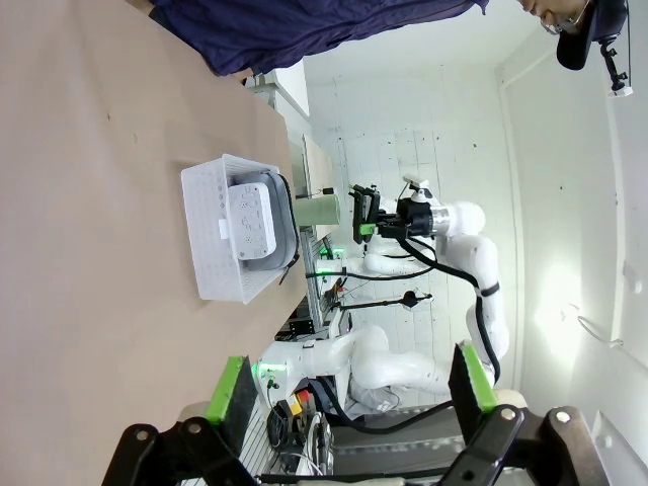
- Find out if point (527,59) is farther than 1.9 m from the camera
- yes
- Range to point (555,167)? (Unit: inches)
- 105 in
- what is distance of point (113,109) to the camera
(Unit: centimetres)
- 34 cm
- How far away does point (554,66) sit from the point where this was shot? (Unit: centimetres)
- 228 cm
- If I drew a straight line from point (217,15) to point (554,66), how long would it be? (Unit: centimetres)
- 294 cm
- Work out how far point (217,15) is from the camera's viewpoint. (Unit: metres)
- 0.47 m
